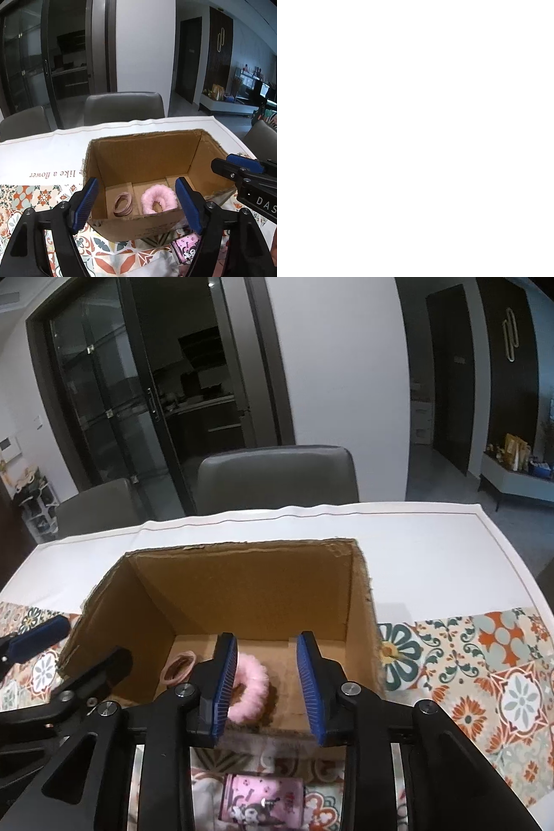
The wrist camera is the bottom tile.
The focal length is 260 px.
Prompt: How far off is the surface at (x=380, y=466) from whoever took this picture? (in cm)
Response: around 123.5 cm

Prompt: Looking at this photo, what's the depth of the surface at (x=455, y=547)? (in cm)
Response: around 38.0 cm

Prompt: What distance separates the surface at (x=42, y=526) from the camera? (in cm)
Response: around 141.5 cm

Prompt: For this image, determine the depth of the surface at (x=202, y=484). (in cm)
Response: around 58.2 cm

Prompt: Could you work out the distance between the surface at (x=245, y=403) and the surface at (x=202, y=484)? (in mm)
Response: around 1011 mm

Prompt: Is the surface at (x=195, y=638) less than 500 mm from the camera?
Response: yes

